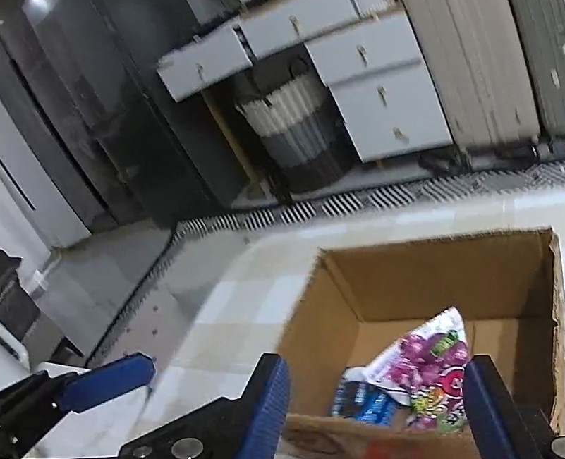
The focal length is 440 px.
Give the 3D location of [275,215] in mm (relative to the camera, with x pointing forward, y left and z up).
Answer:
(1946, 32, 63)

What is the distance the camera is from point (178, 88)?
1.852 meters

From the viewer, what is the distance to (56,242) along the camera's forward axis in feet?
11.305

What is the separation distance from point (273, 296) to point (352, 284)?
0.715 feet

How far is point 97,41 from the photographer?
1869 millimetres

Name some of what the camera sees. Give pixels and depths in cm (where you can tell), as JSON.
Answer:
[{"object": "open cardboard box", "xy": [556, 329]}, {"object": "purple candy bag", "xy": [426, 363], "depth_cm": 32.3}, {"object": "blue cookie pack", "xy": [367, 402], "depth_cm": 32.9}]

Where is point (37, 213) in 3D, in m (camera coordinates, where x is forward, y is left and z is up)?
(3.277, 2.110, 0.172)

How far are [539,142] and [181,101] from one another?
160.9cm

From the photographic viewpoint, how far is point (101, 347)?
189.3 centimetres

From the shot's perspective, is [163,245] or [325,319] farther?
[163,245]

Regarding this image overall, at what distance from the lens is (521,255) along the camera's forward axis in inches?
12.24

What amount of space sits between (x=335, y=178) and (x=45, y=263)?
286.4 centimetres

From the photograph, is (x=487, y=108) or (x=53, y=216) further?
(x=53, y=216)

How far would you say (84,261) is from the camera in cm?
298.3

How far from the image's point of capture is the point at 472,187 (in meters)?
1.422

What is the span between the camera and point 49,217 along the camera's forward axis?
325.7 cm

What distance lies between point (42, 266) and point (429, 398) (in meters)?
3.864

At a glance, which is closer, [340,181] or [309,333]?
[309,333]
